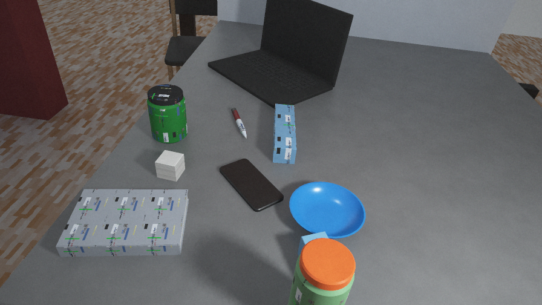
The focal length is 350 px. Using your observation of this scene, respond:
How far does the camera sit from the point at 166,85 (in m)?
0.764

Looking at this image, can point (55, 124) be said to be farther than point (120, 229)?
Yes

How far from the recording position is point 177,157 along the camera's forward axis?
0.686 metres

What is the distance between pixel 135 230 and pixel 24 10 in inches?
77.54

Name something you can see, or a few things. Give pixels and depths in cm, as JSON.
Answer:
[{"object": "laptop", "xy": [291, 53], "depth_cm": 113.6}, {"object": "marker", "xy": [239, 121], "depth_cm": 85.4}, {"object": "jar", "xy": [322, 274], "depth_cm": 39.1}, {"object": "book", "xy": [126, 223], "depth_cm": 56.7}]

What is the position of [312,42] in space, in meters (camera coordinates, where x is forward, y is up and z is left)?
(1.061, 0.332, -0.125)

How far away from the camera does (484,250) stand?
615 mm

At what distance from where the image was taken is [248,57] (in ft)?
3.859

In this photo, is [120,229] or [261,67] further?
[261,67]

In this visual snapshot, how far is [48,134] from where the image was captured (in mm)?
2110

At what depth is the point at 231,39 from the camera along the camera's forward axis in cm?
132.6

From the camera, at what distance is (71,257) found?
538mm

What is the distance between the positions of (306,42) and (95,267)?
2.750 feet

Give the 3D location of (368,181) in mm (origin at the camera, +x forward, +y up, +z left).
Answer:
(736, -61, -204)

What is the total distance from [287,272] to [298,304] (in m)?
0.119

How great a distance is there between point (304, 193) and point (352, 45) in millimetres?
905

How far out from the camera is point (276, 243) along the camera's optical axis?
59.0cm

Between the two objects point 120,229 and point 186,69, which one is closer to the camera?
point 120,229
